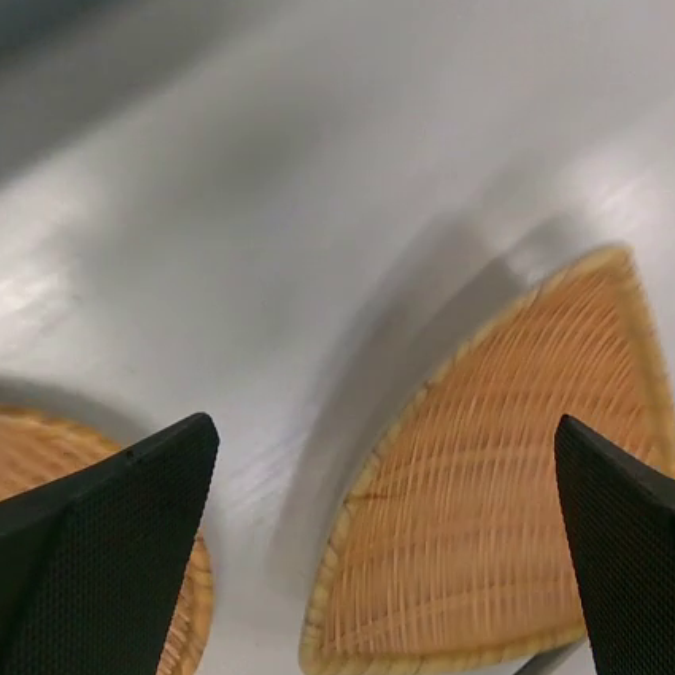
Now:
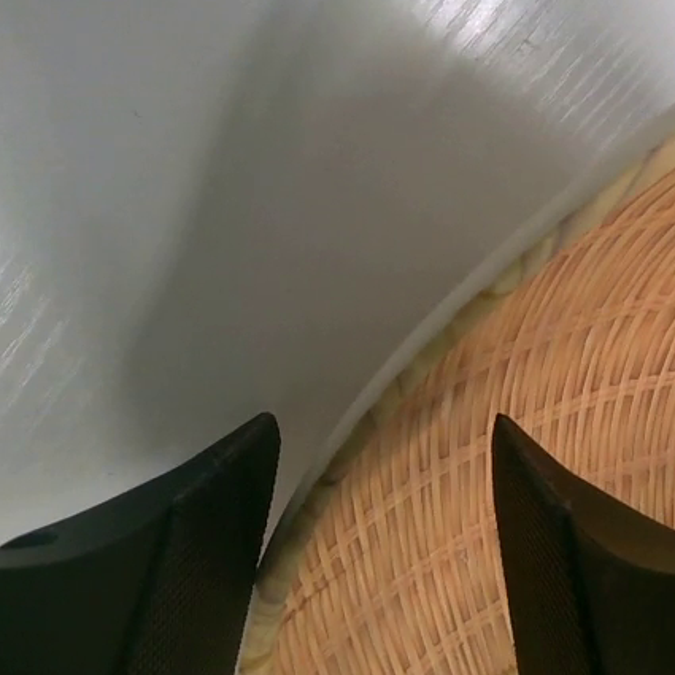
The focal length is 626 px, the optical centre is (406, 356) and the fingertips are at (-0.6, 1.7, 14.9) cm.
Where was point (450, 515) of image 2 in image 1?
[457, 501]
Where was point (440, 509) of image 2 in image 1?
[452, 493]
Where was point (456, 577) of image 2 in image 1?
[450, 555]
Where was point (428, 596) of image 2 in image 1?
[430, 559]
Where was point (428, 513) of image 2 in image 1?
[444, 491]
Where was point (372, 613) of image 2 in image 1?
[397, 547]
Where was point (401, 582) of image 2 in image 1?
[418, 536]
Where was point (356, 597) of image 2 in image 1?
[394, 525]
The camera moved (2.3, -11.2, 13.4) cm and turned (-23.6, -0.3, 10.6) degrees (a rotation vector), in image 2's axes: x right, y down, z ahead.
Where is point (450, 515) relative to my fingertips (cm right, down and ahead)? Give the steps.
Match in image 1: (457, 501)
Lens distortion: small
With the camera's turn undone = (457, 501) rotated by (23.6, 0.3, -10.6) degrees = (462, 229)
Parallax in y = 229 - 515 = -286 px
Pixels from centre = 229 - 356 = -127 px
Depth = (focal length · move down - pixels from centre · move ahead) / parallax = (626 · (-11.2) - (-127) · 13.4) / (-286) = (-7011.2 - (-1701.8)) / (-286) = -5309.4 / (-286) = 18.6 cm
Right of the camera = (x - centre x) · depth / focal length = (450 - 406) · 18.6 / 626 = 1.3 cm
Down from the camera = (y - centre y) · depth / focal length = (515 - 356) · 18.6 / 626 = 4.7 cm
Offset = (right, down, depth) - fingertips = (1.3, 4.7, 18.6) - (-0.6, 1.7, 14.9) = (1.9, 3.0, 3.7) cm
Would closing now pinch that exact spot? no
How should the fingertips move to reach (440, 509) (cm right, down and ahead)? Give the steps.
Match in image 1: (452, 493)
Lens distortion: small
With the camera's turn undone = (452, 493) rotated by (23.6, 0.3, -10.6) degrees = (456, 222)
Parallax in y = 222 - 509 = -287 px
Pixels from centre = 222 - 356 = -134 px
Depth = (focal length · move down - pixels from centre · move ahead) / parallax = (626 · (-11.2) - (-134) · 13.4) / (-287) = (-7011.2 - (-1795.6)) / (-287) = -5215.6 / (-287) = 18.2 cm
Right of the camera = (x - centre x) · depth / focal length = (440 - 406) · 18.2 / 626 = 1.0 cm
Down from the camera = (y - centre y) · depth / focal length = (509 - 356) · 18.2 / 626 = 4.4 cm
Offset = (right, down, depth) - fingertips = (1.0, 4.4, 18.2) - (-0.6, 1.7, 14.9) = (1.6, 2.7, 3.3) cm
Would closing now pinch that exact spot? no
